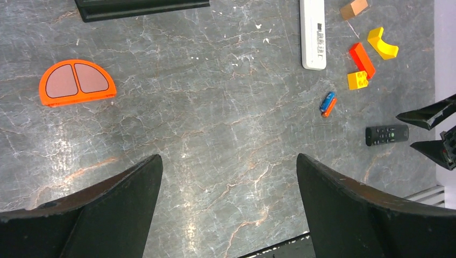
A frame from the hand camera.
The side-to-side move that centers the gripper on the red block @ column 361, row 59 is 26.4 centimeters to the right.
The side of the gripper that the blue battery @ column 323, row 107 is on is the right.
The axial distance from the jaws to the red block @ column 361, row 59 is 32.0 centimeters.
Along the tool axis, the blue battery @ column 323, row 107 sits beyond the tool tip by 21.6 centimeters.
